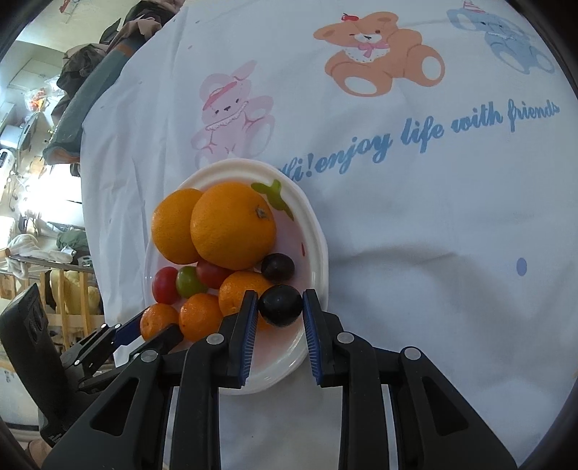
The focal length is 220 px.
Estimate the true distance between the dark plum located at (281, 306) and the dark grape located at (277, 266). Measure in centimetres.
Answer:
3.6
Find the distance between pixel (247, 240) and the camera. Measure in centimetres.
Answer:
13.9
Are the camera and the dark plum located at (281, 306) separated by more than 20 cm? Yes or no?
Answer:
no
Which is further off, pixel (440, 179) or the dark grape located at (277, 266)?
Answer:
dark grape located at (277, 266)
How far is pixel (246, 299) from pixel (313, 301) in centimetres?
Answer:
3.4
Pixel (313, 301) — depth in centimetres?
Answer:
10.5
